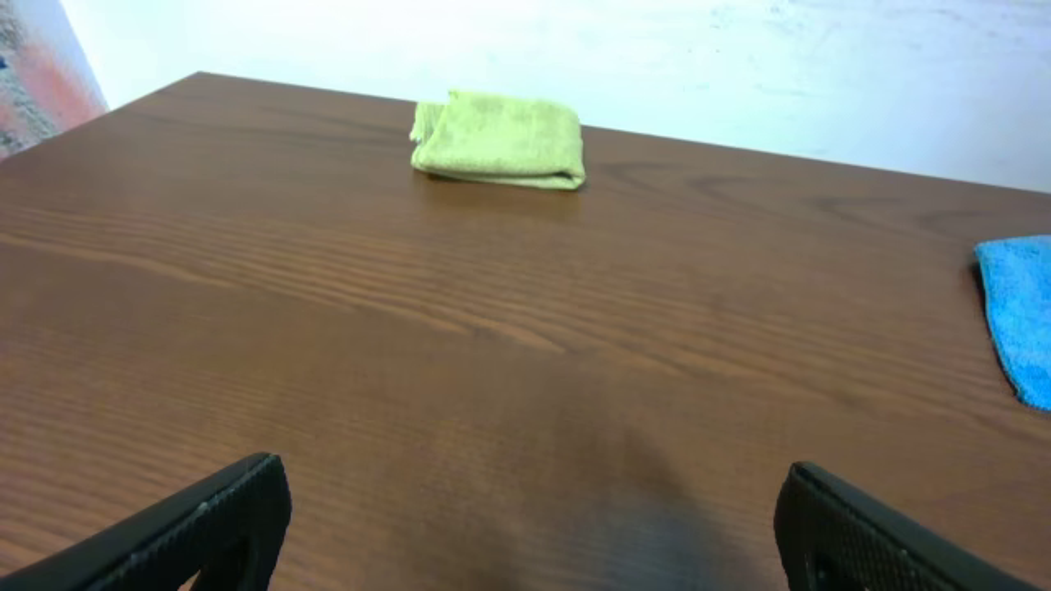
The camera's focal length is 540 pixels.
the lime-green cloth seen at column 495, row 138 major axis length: 157 millimeters
